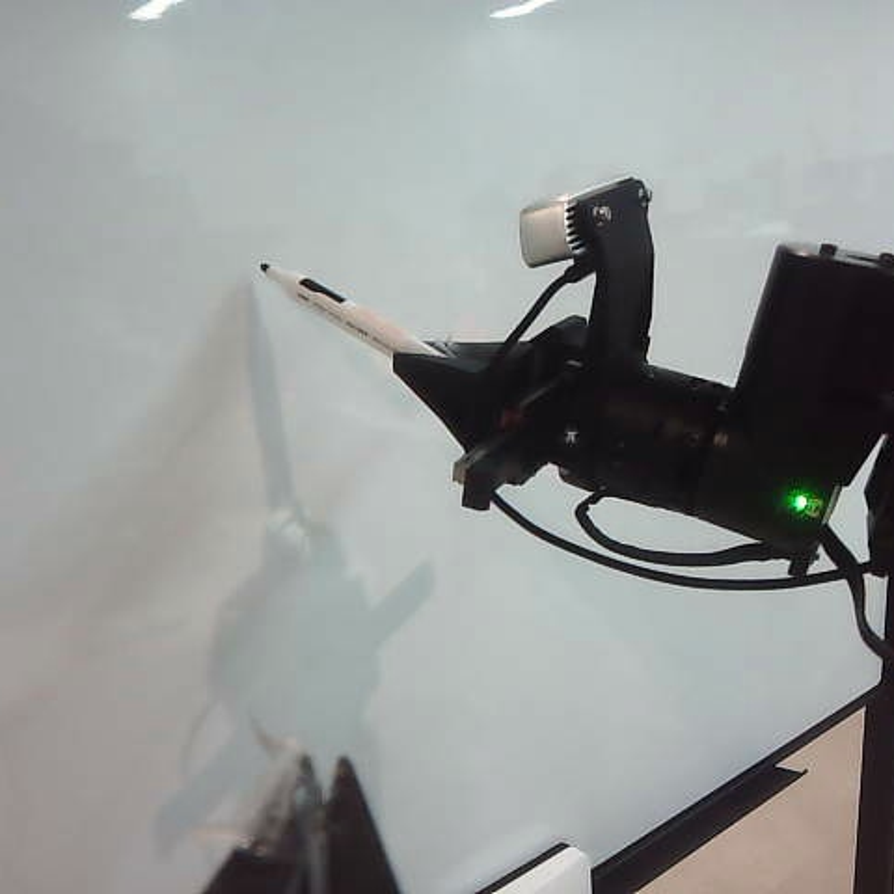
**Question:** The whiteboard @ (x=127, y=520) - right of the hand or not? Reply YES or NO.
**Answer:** NO

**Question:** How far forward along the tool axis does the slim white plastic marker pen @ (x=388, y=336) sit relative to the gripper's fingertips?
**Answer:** Approx. 33.1 cm.

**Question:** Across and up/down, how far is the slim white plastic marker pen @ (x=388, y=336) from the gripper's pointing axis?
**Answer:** Go 0.1 cm to the left and 7.5 cm down.

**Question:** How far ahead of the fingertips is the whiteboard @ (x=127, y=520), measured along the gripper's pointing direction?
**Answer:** 32.0 cm in the pointing direction.

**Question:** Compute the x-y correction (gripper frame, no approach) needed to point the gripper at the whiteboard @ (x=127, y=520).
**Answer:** Aligning the claw with the whiteboard @ (x=127, y=520) in the tool frame takes 14.3 cm to the left and 17.9 cm down.

